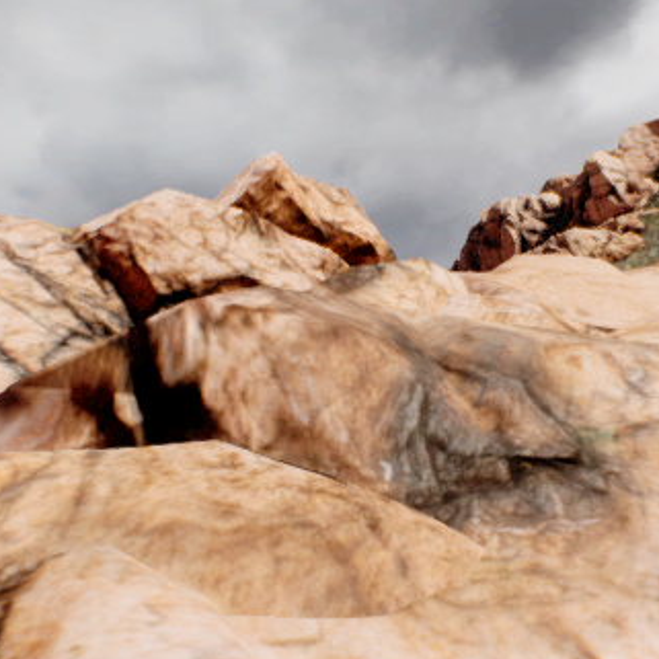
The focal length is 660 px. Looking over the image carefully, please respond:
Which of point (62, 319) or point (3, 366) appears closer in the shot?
point (3, 366)

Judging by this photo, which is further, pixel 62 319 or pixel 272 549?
pixel 62 319

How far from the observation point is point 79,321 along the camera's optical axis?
21.0 metres

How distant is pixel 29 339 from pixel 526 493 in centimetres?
1487

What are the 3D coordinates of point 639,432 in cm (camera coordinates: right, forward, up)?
(510, 1010, -170)

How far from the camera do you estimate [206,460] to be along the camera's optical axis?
8936 mm

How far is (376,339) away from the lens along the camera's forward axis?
34.1 ft

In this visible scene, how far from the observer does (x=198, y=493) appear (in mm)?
8092

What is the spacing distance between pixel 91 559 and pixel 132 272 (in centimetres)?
1631

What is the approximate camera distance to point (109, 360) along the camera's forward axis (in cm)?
985

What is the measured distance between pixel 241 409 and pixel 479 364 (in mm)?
4294

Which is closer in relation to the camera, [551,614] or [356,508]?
[551,614]

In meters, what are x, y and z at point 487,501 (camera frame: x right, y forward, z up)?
(2.21, 8.74, -2.41)

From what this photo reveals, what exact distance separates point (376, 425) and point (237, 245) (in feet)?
47.2

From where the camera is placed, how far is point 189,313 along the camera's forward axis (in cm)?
931

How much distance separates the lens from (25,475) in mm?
8110

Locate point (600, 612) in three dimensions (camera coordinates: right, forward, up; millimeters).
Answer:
(3016, 6766, -3155)

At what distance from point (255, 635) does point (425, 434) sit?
13.6 feet

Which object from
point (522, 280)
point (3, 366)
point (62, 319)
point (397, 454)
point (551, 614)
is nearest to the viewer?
point (551, 614)

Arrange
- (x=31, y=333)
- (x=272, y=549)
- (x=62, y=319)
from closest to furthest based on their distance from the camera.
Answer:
(x=272, y=549)
(x=31, y=333)
(x=62, y=319)

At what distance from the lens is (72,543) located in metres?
7.37

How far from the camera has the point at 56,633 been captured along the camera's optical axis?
17.2ft

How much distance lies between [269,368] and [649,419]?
6358 millimetres
